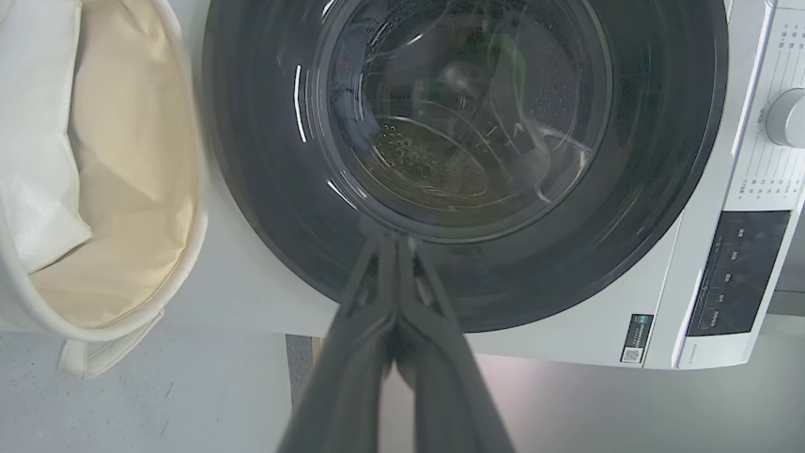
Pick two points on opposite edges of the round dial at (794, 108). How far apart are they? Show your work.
True size ≈ 5.6 cm
Edges: (788, 146), (798, 87)
Size in the image = √((798 - 788)² + (146 - 87)²) = 60 px
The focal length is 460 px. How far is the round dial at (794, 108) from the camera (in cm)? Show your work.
Distance from the camera = focal length × true size / size in the image = 460 × 5.6 / 60 = 42.9 cm
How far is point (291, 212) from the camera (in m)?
0.479
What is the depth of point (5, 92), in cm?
35.1
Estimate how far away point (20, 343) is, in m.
0.541
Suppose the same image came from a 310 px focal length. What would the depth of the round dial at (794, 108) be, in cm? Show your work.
Distance from the camera = focal length × true size / size in the image = 310 × 5.6 / 60 = 28.9 cm
